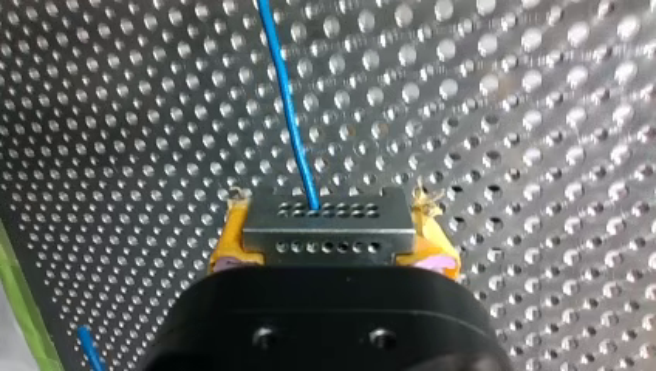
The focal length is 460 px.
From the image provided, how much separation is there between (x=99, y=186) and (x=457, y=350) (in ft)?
1.187

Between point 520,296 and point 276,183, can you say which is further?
point 276,183

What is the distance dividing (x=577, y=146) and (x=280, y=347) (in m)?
0.214

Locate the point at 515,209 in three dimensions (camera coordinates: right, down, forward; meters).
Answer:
(0.105, 0.010, 0.258)

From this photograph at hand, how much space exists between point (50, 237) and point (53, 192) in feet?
0.181

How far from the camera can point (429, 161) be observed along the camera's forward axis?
0.264m

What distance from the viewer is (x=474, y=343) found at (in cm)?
7.4

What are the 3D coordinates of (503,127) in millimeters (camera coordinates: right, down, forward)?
(92, -33, 243)

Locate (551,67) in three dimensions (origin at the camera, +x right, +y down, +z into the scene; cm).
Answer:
(10.8, -6.0, 22.4)

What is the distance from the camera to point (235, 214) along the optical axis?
0.130m

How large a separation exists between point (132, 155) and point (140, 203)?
39 millimetres

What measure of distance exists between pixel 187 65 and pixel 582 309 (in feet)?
0.918

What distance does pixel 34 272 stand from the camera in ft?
1.488

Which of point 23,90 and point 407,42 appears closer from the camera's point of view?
point 407,42

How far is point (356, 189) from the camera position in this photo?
28.9 centimetres

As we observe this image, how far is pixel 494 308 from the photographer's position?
286 mm

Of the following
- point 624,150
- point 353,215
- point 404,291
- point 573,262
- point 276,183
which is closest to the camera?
point 404,291

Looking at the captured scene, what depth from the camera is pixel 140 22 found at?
0.298 meters

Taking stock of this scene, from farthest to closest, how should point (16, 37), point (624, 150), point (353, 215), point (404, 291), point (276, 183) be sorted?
point (16, 37), point (276, 183), point (624, 150), point (353, 215), point (404, 291)

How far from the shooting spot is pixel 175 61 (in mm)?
300

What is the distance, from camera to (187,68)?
0.298 metres

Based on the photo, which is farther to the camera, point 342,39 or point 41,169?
point 41,169

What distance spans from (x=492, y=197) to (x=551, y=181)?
0.031 meters
